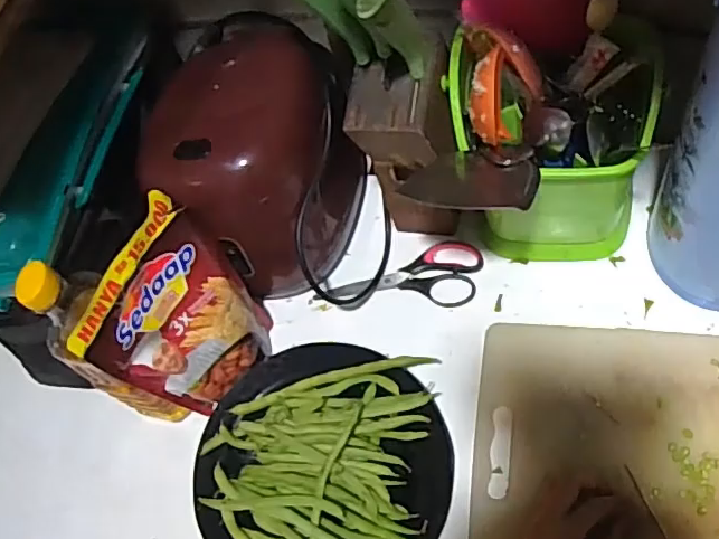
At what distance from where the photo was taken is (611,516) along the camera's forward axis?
463 mm

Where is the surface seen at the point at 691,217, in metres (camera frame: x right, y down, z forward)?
(0.248, -0.046, 0.482)

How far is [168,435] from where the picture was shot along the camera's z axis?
62.6 cm

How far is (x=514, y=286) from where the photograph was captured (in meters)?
0.602

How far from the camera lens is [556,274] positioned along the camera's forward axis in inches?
23.60

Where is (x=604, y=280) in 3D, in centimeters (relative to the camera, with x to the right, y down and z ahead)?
(21.8, 0.8, 58.9)

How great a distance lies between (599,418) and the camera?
518 mm

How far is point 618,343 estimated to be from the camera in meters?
0.536

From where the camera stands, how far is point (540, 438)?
528mm

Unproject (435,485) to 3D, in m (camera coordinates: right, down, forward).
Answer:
(0.056, 0.169, 0.523)

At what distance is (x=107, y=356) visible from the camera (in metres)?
0.497

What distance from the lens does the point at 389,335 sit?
2.034ft
